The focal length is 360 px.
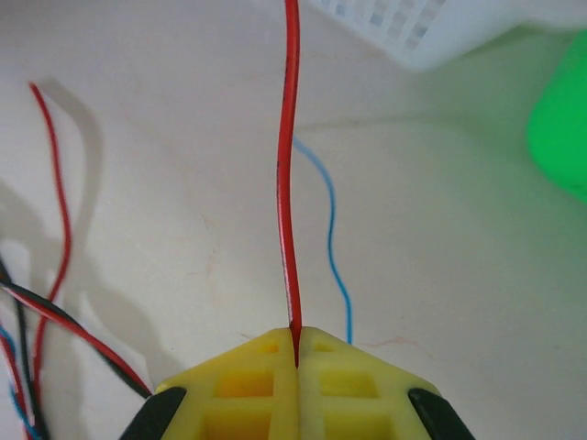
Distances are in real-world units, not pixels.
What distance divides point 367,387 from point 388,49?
0.187m

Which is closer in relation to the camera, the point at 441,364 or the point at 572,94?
the point at 572,94

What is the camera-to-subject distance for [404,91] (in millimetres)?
210

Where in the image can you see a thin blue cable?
(330, 239)

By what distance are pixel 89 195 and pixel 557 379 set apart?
0.269 metres

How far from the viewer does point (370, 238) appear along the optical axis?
19.7cm

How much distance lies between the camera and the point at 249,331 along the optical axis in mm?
186

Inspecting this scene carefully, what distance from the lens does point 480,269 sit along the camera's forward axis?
0.198m

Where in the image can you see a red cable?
(288, 183)

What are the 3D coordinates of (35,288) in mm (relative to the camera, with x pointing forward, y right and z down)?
(182, -131, 35)

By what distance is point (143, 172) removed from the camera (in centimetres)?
19.4

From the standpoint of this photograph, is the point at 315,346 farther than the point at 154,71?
No

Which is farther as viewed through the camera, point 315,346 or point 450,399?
point 450,399

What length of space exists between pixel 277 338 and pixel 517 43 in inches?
9.40

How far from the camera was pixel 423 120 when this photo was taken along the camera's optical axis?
208 millimetres

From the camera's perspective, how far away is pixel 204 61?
8.10 inches

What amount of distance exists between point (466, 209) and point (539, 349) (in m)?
0.085

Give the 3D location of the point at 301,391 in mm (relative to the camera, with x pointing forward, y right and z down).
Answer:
(63, 2, 30)

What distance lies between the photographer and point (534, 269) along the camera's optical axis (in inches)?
7.86
